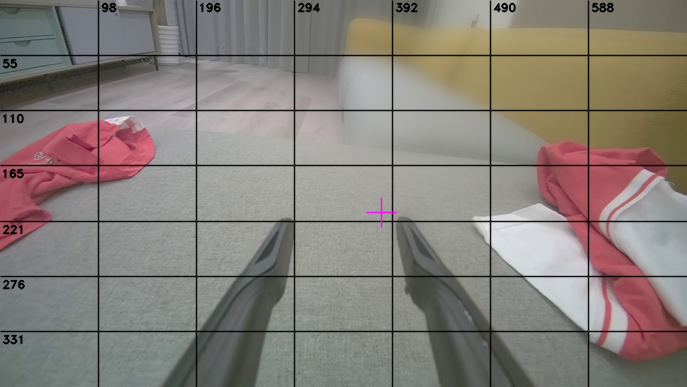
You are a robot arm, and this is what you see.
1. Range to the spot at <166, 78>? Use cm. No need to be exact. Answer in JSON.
{"answer_cm": 214}
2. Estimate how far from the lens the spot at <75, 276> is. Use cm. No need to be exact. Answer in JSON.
{"answer_cm": 16}
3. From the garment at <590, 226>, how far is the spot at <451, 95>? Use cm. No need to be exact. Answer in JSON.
{"answer_cm": 100}
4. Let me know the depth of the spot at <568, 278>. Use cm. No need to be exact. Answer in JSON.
{"answer_cm": 21}
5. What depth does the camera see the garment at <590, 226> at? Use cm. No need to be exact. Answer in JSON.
{"answer_cm": 24}
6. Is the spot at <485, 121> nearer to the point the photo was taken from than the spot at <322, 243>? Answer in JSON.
{"answer": false}
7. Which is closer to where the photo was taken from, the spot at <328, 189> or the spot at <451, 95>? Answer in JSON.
{"answer": "spot at <328, 189>"}
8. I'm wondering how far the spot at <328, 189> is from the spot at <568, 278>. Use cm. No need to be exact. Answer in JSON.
{"answer_cm": 23}
